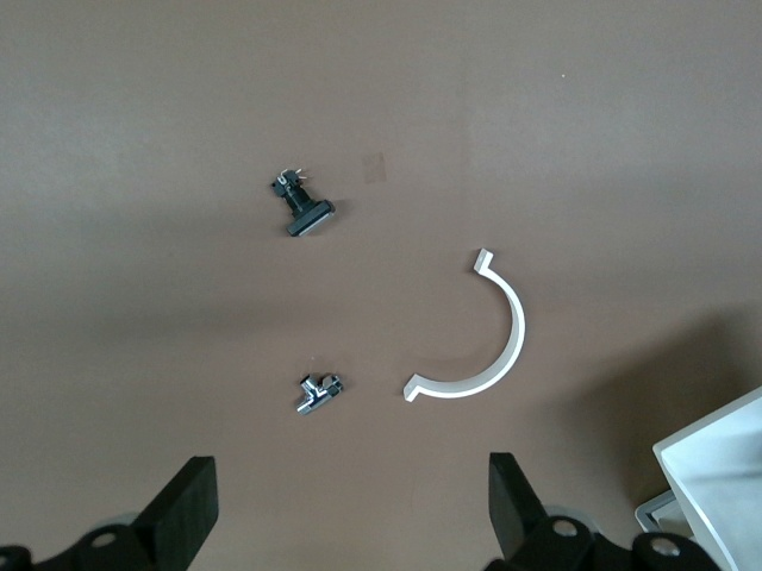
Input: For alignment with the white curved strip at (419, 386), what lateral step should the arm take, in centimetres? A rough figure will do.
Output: right by 5 cm
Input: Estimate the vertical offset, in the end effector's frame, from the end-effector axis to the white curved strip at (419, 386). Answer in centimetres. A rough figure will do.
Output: down by 8 cm
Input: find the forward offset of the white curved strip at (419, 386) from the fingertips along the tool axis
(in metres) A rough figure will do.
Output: 0.37 m
